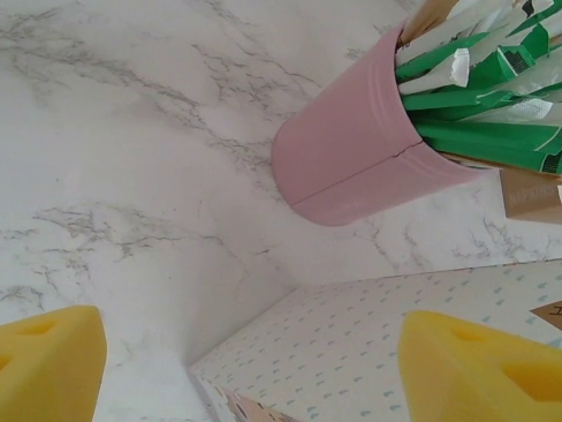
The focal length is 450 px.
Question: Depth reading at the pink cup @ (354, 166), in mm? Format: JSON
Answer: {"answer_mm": 285}

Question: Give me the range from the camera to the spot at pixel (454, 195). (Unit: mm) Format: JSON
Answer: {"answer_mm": 455}

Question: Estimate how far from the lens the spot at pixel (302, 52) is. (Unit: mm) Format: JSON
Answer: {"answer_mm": 412}

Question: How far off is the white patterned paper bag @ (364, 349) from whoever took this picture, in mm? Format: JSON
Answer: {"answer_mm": 195}

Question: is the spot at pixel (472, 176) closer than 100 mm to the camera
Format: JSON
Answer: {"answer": false}

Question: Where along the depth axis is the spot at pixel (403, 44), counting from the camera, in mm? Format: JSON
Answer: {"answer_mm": 242}

